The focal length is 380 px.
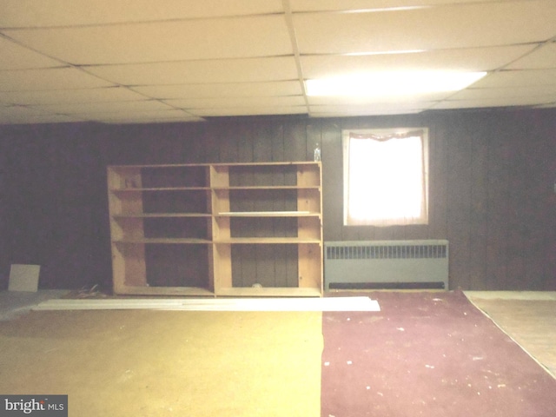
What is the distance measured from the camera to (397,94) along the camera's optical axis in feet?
10.8

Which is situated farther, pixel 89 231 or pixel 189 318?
pixel 89 231

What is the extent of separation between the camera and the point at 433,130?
4426 millimetres

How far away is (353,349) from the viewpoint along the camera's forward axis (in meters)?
3.07

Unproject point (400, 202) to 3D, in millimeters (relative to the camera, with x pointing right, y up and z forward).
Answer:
(1424, 66, 4438)

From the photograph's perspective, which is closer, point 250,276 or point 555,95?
point 555,95

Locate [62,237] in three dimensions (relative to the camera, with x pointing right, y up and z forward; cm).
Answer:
(-278, -38, 492)

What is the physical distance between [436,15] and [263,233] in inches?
132

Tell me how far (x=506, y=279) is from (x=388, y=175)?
188cm

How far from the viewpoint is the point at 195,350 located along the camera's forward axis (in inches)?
123

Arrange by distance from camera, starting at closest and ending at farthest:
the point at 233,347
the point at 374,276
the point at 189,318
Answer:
the point at 233,347, the point at 189,318, the point at 374,276

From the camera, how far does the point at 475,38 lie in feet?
6.19

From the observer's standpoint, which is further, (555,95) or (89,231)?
(89,231)

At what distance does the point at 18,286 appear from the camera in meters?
4.89

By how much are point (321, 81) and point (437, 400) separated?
2266mm

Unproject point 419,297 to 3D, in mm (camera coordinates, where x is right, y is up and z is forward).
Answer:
(1576, -994, 4246)

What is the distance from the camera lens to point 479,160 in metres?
4.42

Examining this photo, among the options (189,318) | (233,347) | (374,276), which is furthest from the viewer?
(374,276)

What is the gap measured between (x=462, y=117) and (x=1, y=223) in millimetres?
5895

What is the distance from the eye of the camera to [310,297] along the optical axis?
4.34 meters

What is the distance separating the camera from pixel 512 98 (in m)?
3.54

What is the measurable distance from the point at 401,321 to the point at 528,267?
6.50ft

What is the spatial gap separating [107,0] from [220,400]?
7.42 ft
